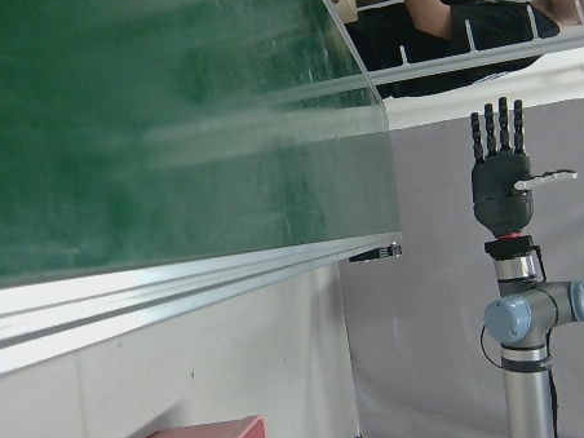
Prompt: Ranking pixel (556, 252) and pixel (261, 155) by distance from the camera, which comes out farther?
Options: pixel (261, 155) | pixel (556, 252)
Response: pixel (556, 252)

Prompt: Which is nearer to the camera, would you say: pixel (231, 70) or pixel (482, 376)?
Options: pixel (231, 70) | pixel (482, 376)
Response: pixel (231, 70)

Prompt: Give me the depth of pixel (345, 361).
Options: 103 cm | 154 cm
Response: 154 cm

Prompt: Pick the nearer of pixel (441, 224) and pixel (217, 22).
Options: pixel (217, 22) | pixel (441, 224)
Response: pixel (217, 22)

Prompt: In three-dimensional space, how far apart are pixel (556, 252) and pixel (231, 70)?
Options: 136 cm | 244 cm | 42 cm | 76 cm
Response: 136 cm

